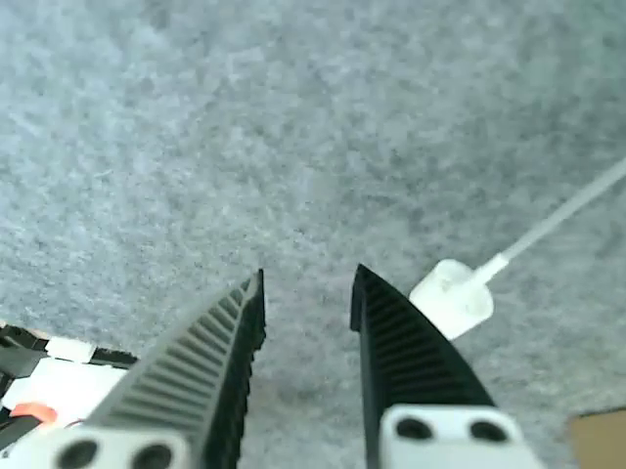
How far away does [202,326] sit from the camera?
0.105m

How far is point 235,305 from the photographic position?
0.114 metres

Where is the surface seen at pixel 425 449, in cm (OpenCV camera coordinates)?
(1.8, 3.3, 7.0)

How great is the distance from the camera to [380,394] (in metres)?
0.088

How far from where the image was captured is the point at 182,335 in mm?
101

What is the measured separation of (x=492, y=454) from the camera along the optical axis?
6.9cm

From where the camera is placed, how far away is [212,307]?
0.112m

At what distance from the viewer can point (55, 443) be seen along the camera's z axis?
0.070 metres

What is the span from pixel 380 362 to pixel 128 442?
0.169 ft

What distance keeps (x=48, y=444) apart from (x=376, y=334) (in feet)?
0.221

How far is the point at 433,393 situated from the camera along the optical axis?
0.086m

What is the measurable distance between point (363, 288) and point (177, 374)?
5.4cm

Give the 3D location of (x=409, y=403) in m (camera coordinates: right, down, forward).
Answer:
(0.019, 0.031, 0.085)

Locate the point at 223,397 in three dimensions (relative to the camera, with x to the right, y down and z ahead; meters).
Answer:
(-0.018, 0.032, 0.089)

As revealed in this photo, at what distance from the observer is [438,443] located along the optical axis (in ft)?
0.235

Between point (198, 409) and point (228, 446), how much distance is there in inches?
0.45
